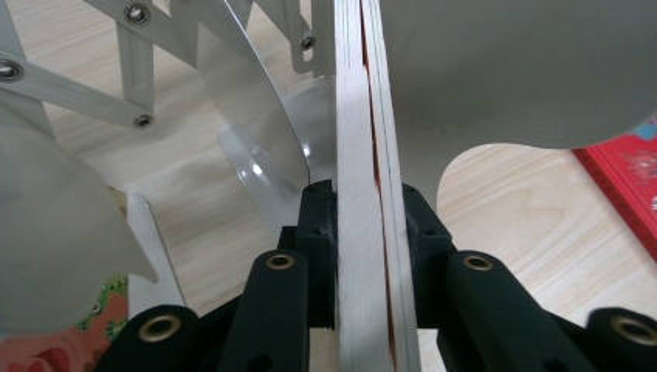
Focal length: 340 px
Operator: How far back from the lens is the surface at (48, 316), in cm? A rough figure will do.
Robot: 8cm
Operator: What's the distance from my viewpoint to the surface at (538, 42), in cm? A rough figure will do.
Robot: 9cm
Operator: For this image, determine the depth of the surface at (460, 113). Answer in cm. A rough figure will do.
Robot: 13cm
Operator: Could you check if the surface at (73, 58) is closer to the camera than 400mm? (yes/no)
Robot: yes
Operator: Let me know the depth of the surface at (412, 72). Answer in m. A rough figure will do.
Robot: 0.14m
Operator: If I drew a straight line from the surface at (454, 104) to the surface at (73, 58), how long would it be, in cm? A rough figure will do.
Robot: 26cm
